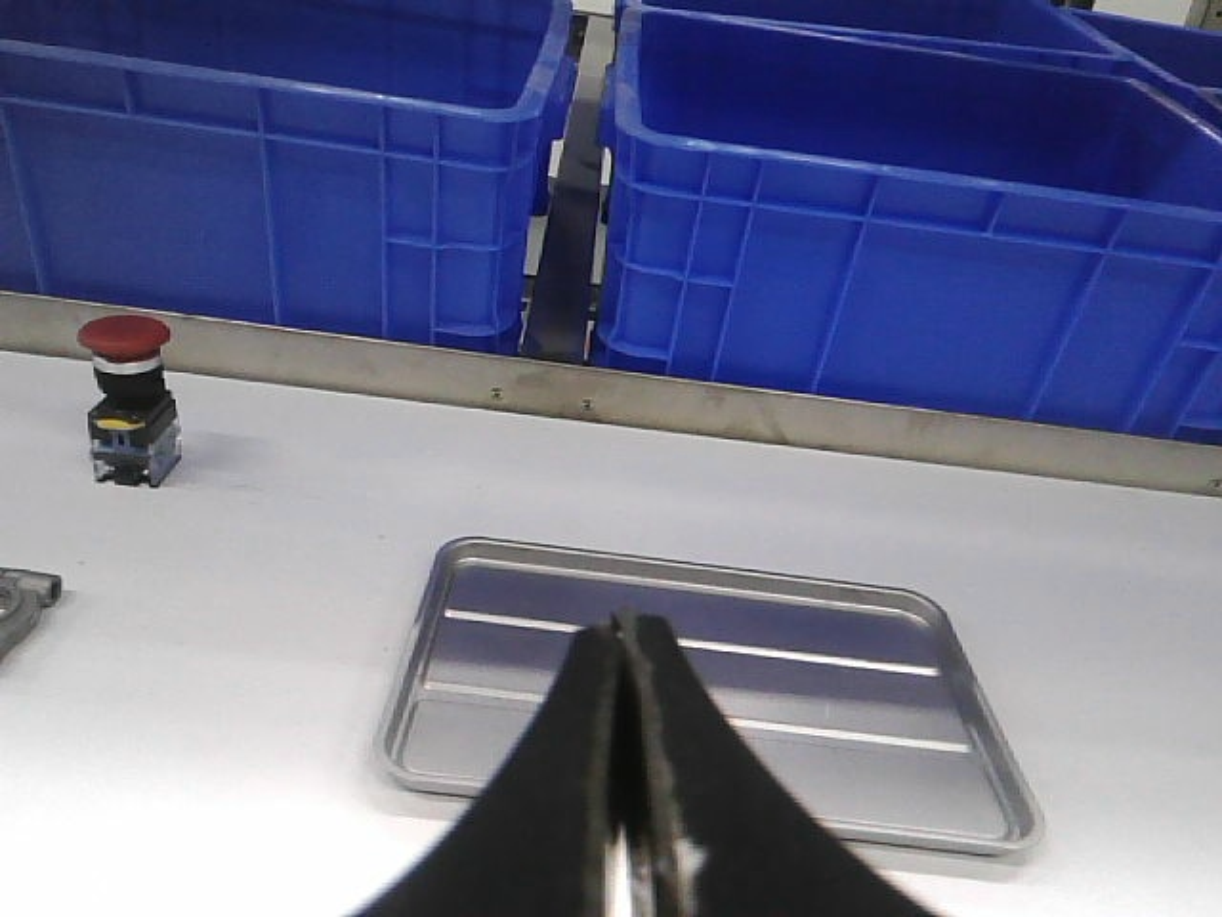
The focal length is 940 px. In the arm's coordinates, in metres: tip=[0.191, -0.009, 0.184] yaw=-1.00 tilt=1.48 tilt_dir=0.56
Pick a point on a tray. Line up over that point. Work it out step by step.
Tray: pixel (726, 669)
Where the gripper would land: below the image
Error right in the image ≈ 0.062 m
Error up in the image ≈ 0.223 m
Image right, in the arm's axes = (cos(yaw), sin(yaw)) = (cos(-1.00), sin(-1.00)) = (0.540, -0.841)
Image up, in the arm's axes = (-sin(yaw), cos(yaw)) = (0.841, 0.540)
Move = error right × image right + error up × image up = 0.062 × (0.540, -0.841) + 0.223 × (0.841, 0.540) = (0.221, 0.068) m
Goal = tip + move = (0.191, -0.009) + (0.221, 0.068) = (0.412, 0.059) m
Length of the move = √(0.221² + 0.068²) = 0.231 m
Lined up to begin with (within 0.02 m)? 0.231 ≥ 0.02, so no
